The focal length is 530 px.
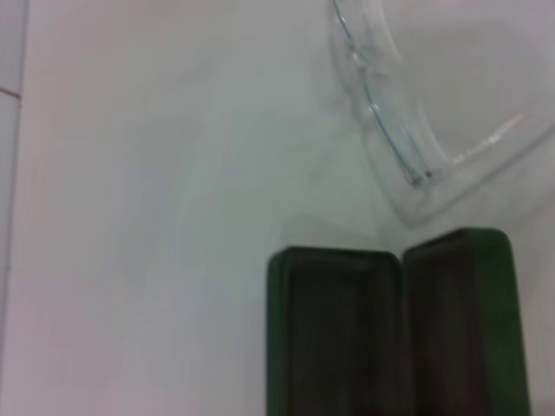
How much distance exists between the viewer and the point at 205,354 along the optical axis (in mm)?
309

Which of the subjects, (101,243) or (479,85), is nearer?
(479,85)

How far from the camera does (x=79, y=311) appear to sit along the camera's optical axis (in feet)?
1.202

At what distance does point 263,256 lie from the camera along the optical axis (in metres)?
0.304

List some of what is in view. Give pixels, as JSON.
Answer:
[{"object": "case", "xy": [390, 338]}, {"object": "clear glasses", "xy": [381, 113]}]

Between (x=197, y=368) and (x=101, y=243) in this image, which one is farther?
(x=101, y=243)

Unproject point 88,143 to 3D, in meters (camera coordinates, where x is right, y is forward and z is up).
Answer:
(-0.138, 0.398, 0.051)

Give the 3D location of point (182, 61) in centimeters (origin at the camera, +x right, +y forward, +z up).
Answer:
(-6.2, 36.9, 10.4)

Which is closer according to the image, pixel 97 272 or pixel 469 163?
pixel 469 163

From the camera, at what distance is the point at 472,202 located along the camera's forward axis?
25.4 centimetres

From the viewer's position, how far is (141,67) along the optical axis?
0.388 m

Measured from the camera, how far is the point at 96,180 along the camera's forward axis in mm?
386

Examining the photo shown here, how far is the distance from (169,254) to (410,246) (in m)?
0.154

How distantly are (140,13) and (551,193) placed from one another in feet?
1.017

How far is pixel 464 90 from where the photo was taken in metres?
0.267

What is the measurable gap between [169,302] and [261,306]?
0.218 feet

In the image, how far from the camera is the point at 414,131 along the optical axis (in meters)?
0.275

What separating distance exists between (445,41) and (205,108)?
0.503ft
